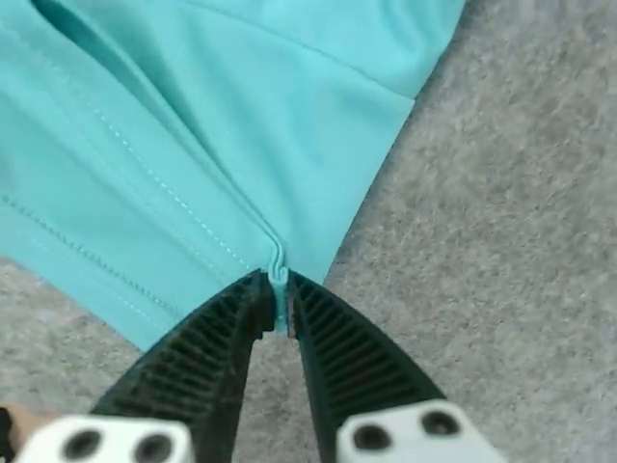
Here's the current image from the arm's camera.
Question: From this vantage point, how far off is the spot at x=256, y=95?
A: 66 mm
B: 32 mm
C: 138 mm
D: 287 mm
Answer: C: 138 mm

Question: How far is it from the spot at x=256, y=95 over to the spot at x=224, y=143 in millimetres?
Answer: 18 mm

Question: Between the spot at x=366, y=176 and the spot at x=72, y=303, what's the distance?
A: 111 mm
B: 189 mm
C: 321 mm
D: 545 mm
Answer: A: 111 mm

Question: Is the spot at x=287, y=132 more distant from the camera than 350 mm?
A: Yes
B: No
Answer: B: No

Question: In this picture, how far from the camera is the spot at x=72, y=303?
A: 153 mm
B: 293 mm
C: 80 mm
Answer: A: 153 mm

